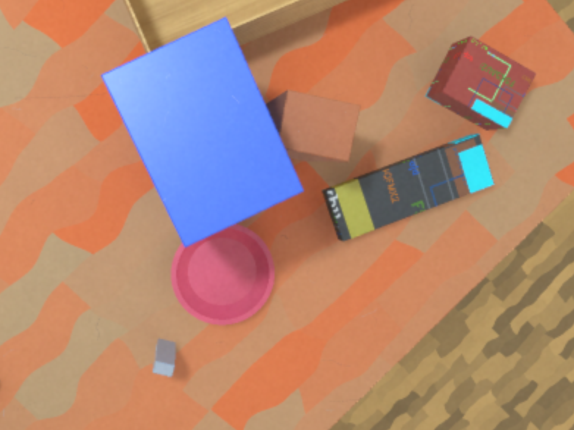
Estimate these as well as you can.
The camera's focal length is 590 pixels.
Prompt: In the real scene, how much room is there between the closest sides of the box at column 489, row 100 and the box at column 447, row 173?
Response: About 0.4 inches.

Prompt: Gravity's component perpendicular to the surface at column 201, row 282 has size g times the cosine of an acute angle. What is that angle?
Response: About 0°.

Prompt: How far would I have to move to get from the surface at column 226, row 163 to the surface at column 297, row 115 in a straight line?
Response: About 3.3 inches.

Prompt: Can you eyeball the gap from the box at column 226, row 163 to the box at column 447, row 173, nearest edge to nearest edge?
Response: About 2.2 inches.

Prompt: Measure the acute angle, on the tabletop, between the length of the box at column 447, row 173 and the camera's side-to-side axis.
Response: About 20°.

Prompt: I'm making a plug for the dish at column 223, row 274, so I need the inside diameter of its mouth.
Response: About 3.1 inches.

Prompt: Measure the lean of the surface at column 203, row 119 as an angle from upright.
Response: About 90°.

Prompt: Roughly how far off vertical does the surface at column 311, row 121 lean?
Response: About 90°.

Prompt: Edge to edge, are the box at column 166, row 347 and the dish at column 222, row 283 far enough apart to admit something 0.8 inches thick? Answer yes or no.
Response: Yes.

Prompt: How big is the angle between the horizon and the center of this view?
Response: About 78°.

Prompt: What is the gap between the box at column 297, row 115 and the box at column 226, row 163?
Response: About 0.2 inches.

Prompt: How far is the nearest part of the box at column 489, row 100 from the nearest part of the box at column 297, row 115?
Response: About 3.9 inches.

